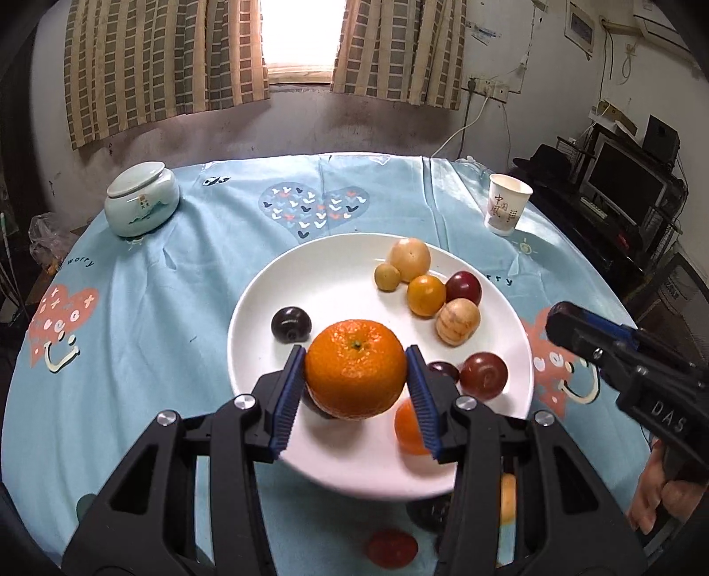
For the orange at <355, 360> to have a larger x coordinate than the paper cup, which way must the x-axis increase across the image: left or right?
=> Left
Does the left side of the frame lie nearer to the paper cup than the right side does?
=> No
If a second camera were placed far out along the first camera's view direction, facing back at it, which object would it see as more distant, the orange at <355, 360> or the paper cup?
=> The orange
